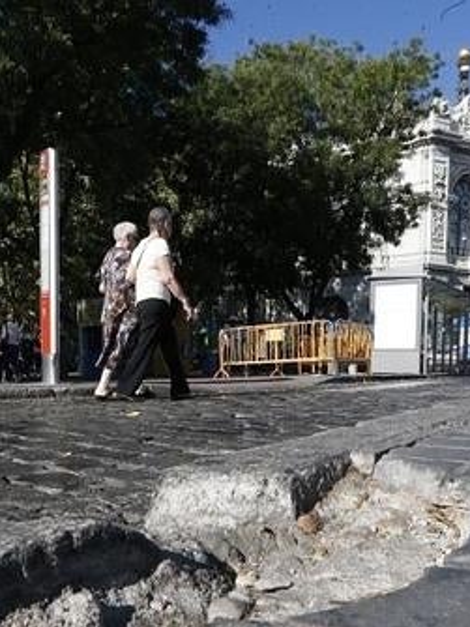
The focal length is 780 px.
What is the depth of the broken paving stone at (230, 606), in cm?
183.1
